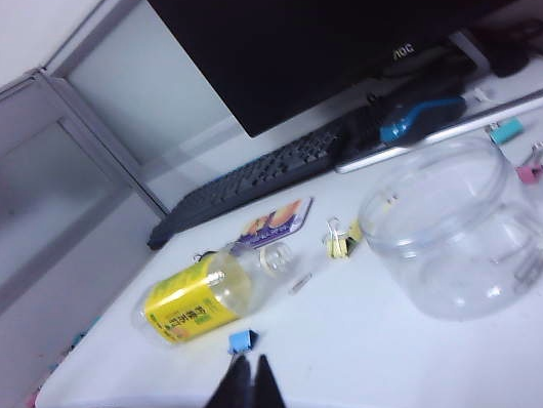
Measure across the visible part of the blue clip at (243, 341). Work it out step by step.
Real size ~ 2.7 cm
Endpoints: (228, 345), (259, 337)
Size in the image = sqrt((259 - 228)**2 + (345 - 337)**2) = 32 px
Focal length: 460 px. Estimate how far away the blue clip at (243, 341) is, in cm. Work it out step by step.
Distance from the camera = focal length * real size / size in the image = 460 * 2.7 / 32 = 38.8 cm
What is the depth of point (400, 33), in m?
0.49
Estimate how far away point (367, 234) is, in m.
0.29
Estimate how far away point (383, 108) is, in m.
0.58
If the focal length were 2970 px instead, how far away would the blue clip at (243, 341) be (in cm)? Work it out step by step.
Distance from the camera = focal length * real size / size in the image = 2970 * 2.7 / 32 = 250.6 cm
